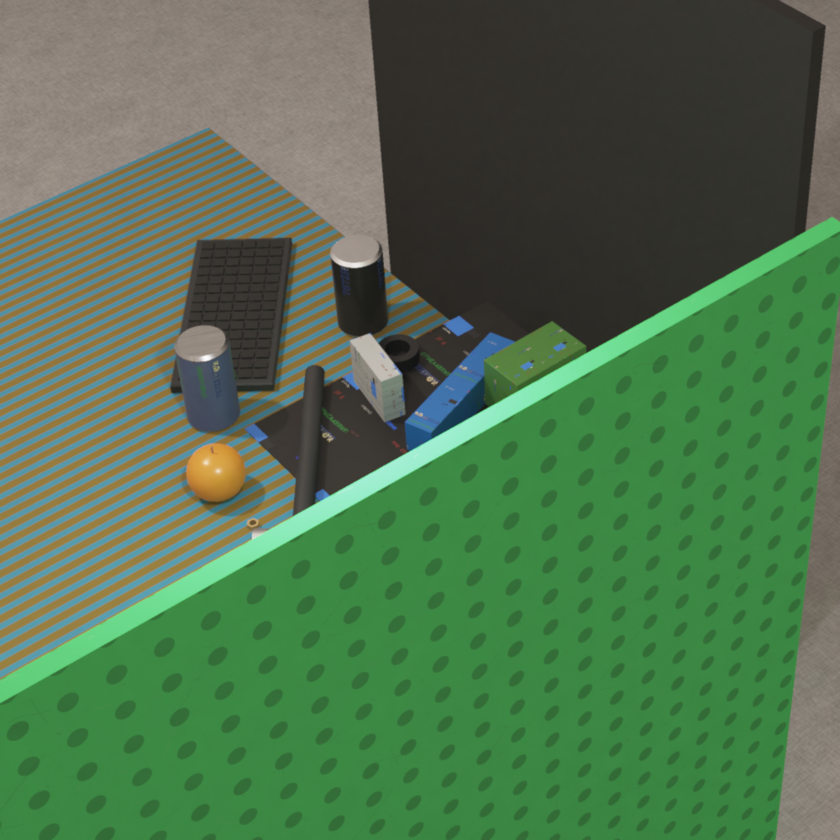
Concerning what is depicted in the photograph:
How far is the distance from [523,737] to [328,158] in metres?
2.316

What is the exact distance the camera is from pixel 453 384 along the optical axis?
2.366 metres

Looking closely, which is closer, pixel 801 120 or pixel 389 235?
pixel 801 120

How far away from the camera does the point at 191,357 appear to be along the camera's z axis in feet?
7.601

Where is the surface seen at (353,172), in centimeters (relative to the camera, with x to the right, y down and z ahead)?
(-13.8, -51.1, 403.0)

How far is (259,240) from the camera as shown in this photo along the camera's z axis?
265.0 centimetres

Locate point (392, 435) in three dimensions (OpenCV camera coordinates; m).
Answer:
(-0.033, 0.019, 2.373)

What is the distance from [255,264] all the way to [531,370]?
0.473 metres

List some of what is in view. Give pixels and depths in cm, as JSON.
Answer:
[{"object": "keyboard", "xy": [241, 303], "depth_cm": 255.2}, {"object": "box", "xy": [377, 377], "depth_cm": 235.2}]

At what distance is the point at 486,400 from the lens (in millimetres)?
2398

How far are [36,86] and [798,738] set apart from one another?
235.5 cm

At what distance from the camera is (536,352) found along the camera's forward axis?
7.745ft

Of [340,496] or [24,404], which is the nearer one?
[340,496]

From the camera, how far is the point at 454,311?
3.192 metres

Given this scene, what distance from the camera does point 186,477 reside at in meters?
2.289

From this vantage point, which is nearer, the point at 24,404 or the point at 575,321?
the point at 24,404

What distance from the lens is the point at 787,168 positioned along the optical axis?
232.5 cm

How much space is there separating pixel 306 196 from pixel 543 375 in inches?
67.94
